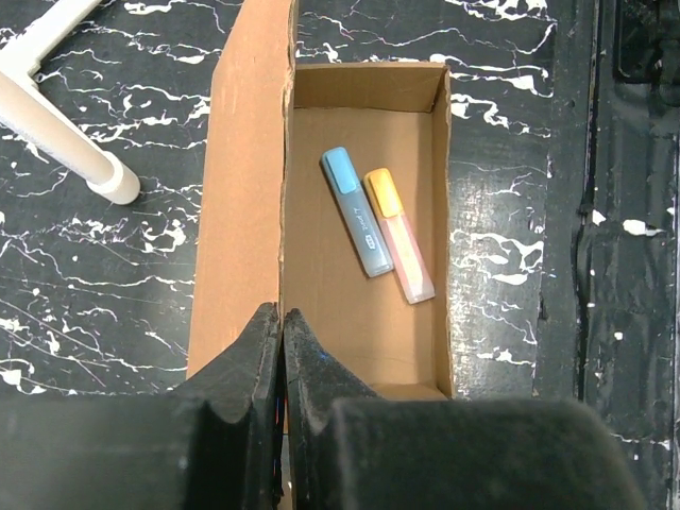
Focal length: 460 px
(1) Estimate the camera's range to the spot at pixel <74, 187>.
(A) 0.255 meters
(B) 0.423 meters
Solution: B
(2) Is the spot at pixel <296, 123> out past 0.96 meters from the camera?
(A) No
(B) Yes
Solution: A
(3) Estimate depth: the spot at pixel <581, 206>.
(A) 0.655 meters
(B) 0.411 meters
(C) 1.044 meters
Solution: B
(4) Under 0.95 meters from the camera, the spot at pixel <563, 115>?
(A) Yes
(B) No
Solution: A
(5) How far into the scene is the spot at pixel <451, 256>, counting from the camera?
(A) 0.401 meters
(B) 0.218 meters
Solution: A
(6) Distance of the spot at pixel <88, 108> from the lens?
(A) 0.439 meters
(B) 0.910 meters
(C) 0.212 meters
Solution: A
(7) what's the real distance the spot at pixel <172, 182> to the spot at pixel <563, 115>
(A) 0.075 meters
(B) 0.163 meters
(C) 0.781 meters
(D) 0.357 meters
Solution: D
